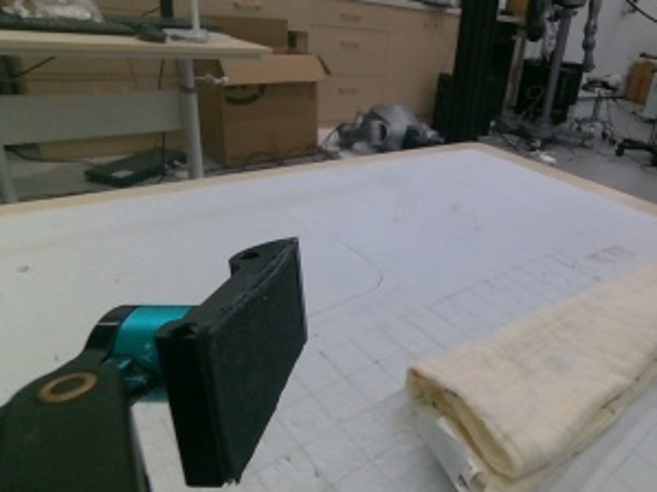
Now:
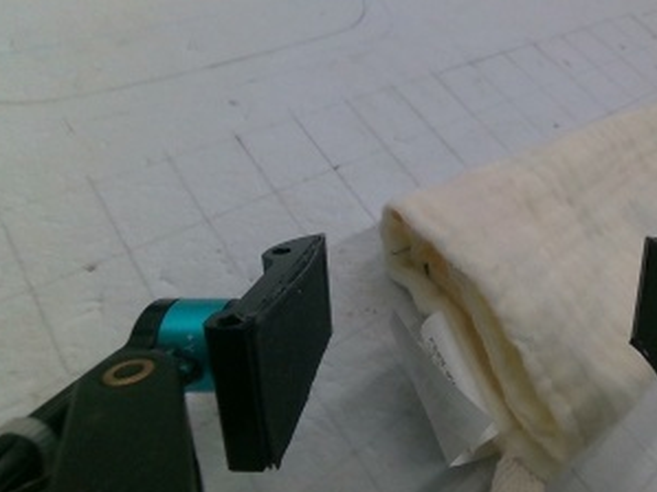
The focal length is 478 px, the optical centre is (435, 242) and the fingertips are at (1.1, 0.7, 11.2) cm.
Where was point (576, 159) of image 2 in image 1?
[512, 337]
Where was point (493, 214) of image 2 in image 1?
[465, 366]
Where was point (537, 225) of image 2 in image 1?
[492, 371]
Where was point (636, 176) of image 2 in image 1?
[551, 342]
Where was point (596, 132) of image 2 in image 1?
[523, 322]
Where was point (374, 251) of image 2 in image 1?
[404, 401]
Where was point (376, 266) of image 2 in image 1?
[406, 408]
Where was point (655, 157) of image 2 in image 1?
[562, 330]
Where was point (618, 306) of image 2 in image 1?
[545, 408]
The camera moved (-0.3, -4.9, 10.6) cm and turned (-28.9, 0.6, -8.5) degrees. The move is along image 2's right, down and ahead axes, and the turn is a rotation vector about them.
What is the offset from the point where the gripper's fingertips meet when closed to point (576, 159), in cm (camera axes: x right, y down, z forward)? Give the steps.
Same point in image 1: (512, 337)
Lens distortion: small
Corrected for the turn = (512, 337) rotated by (28.9, -0.6, 8.5) degrees = (512, 101)
Parallax in x = 512 - 576 = -64 px
Pixels from centre = 512 - 435 = 77 px
Depth = (focal length * move right - pixels from centre * move ahead) / parallax = (478 * (-0.3) - 77 * 10.6) / (-64) = (-143.4 - 816.2) / (-64) = -959.6 / (-64) = 15.0 cm
Right of the camera = (x - centre x) * depth / focal length = (576 - 435) * 15.0 / 478 = 4.4 cm
Down from the camera = (y - centre y) * depth / focal length = (159 - 242) * 15.0 / 478 = -2.6 cm
Offset = (right, down, depth) - fingertips = (4.4, -2.6, 15.0) - (1.1, 0.7, 11.2) = (3.3, -3.3, 3.8) cm
Between the fingers? no
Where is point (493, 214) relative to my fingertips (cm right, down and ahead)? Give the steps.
Same point in image 1: (465, 366)
Lens distortion: small
Corrected for the turn = (465, 366) rotated by (28.9, -0.6, 8.5) degrees = (459, 123)
Parallax in y = 123 - 214 = -91 px
Pixels from centre = 123 - 242 = -119 px
Depth = (focal length * move down - pixels from centre * move ahead) / parallax = (478 * (-4.9) - (-119) * 10.6) / (-91) = (-2342.2 - (-1261.4)) / (-91) = -1080.8 / (-91) = 11.9 cm
Right of the camera = (x - centre x) * depth / focal length = (493 - 435) * 11.9 / 478 = 1.4 cm
Down from the camera = (y - centre y) * depth / focal length = (214 - 242) * 11.9 / 478 = -0.7 cm
Offset = (right, down, depth) - fingertips = (1.4, -0.7, 11.9) - (1.1, 0.7, 11.2) = (0.3, -1.4, 0.7) cm
Between the fingers? maybe
